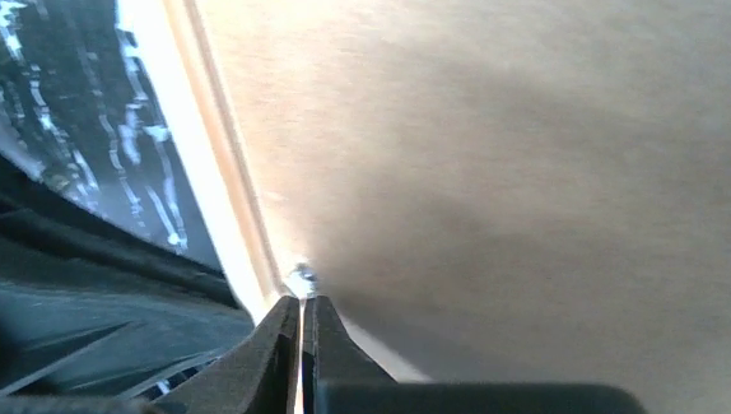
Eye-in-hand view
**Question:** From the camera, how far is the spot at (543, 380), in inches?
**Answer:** Approx. 4.5 in.

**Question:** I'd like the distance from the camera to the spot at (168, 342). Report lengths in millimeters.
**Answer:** Approx. 166 mm.

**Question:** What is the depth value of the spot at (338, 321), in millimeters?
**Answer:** Approx. 119 mm.

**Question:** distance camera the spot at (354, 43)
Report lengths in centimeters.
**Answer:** Approx. 9.7 cm.

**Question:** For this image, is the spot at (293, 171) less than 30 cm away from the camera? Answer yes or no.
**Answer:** Yes.

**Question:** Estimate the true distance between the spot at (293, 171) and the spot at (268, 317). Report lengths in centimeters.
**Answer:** Approx. 3.5 cm.

